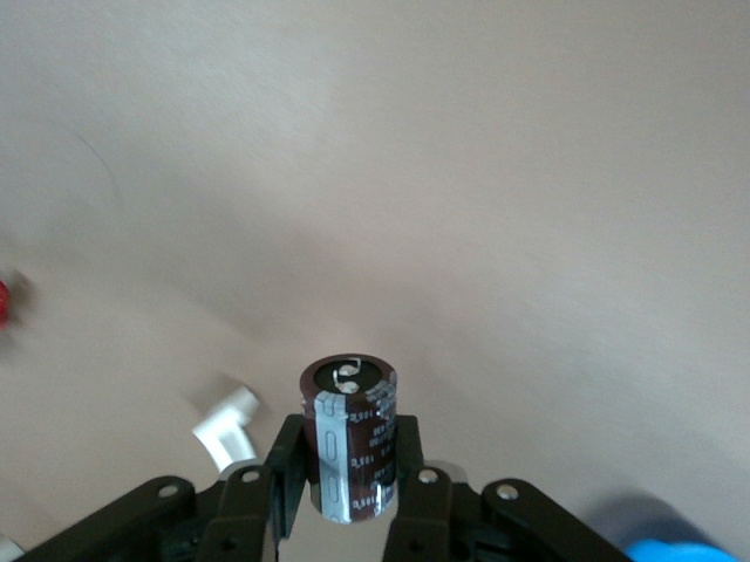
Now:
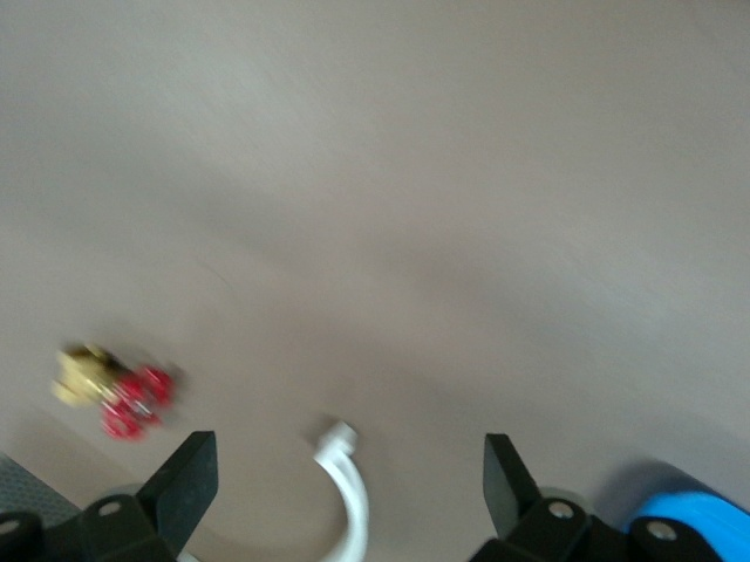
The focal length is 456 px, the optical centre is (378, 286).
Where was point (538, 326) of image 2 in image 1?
[524, 291]
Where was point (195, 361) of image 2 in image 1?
[49, 271]
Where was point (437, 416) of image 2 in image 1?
hidden
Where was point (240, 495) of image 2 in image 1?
[92, 469]
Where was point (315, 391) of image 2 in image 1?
[213, 338]
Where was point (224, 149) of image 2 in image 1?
out of view
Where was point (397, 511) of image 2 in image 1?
[303, 516]
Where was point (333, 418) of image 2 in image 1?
[233, 381]
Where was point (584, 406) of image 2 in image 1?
[566, 409]
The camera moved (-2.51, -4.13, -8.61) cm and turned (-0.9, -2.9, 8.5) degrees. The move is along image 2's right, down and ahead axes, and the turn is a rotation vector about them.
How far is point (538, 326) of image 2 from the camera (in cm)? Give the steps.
Same point in image 1: (524, 291)
Lens distortion: small
With the camera's turn undone = (524, 291) rotated by (0.9, 2.9, -8.5) degrees = (548, 260)
Parallax in y = 260 - 326 = -66 px
Pixels from centre = 260 - 286 = -26 px
Depth = (focal length × move down - pixels from centre × move ahead) / parallax = (456 × (-4.13) - (-26) × (-8.61)) / (-66) = (-1883.28 - 223.86) / (-66) = -2107.14 / (-66) = 31.9 cm
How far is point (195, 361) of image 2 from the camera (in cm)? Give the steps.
Same point in image 1: (49, 271)
Lens distortion: small
With the camera's turn undone = (49, 271) rotated by (0.9, 2.9, -8.5) degrees = (84, 310)
Parallax in x = 84 - 195 = -111 px
Pixels from centre = 84 - 378 = -294 px
Depth = (focal length × move right - pixels from centre × move ahead) / parallax = (456 × (-2.51) - (-294) × (-8.61)) / (-111) = (-1144.56 - 2531.34) / (-111) = -3675.9 / (-111) = 33.1 cm
